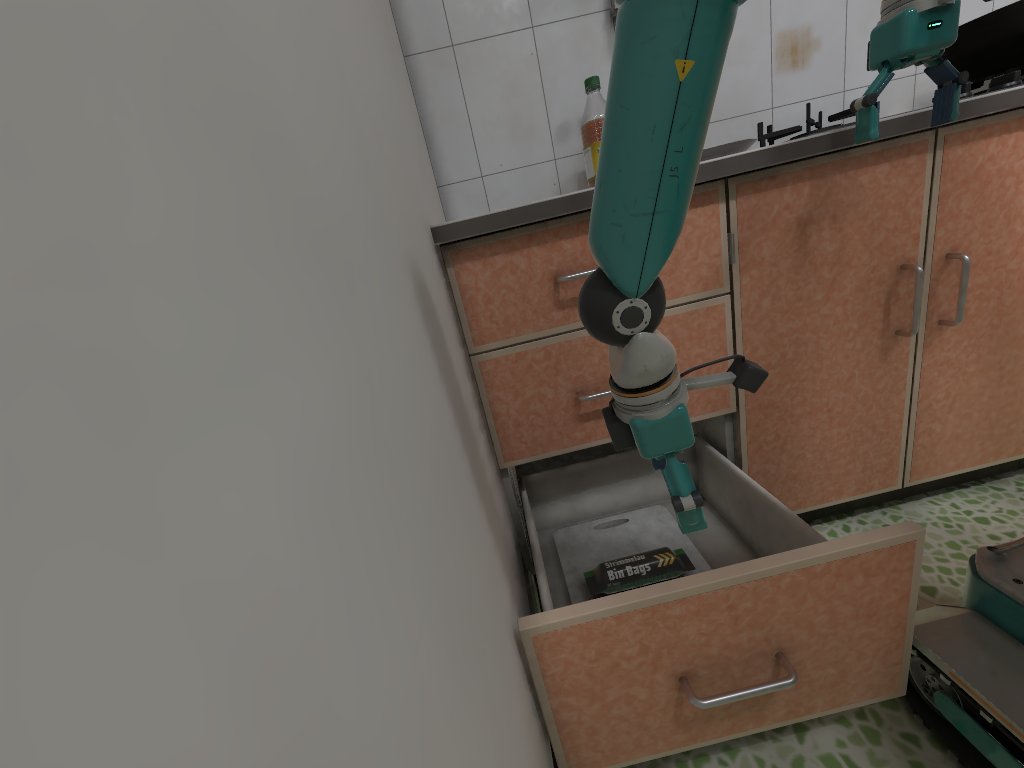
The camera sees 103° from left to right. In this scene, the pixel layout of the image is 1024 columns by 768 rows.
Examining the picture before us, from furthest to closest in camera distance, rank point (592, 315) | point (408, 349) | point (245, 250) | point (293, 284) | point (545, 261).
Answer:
point (545, 261), point (592, 315), point (408, 349), point (293, 284), point (245, 250)

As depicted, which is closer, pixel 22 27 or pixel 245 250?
pixel 22 27

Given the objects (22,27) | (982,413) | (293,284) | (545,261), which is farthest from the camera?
(982,413)

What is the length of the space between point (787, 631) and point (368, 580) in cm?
55.5

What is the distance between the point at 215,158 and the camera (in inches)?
4.08

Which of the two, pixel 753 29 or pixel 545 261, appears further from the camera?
pixel 753 29

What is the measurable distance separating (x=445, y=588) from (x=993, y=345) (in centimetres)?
112.4

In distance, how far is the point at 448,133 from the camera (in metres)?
1.062

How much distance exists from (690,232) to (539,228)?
250mm

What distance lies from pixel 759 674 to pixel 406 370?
571mm

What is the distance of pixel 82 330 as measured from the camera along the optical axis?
6.0 centimetres

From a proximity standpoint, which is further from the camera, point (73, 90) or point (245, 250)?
point (245, 250)

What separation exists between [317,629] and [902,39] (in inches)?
31.83

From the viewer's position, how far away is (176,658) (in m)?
0.062

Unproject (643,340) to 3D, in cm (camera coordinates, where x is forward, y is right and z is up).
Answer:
(32.4, 10.5, 3.5)

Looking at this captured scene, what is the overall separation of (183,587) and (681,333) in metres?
0.751

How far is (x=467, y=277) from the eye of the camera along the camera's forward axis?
2.159 feet

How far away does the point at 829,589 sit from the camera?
463mm

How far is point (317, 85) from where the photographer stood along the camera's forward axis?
20.9 cm

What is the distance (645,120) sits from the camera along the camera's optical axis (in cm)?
25.7

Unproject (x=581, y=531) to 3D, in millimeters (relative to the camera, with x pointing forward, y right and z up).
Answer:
(895, 153, -325)

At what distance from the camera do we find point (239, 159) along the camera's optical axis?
0.378 feet

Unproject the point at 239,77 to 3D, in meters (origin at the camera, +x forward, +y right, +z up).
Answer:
(0.127, -0.085, 0.096)
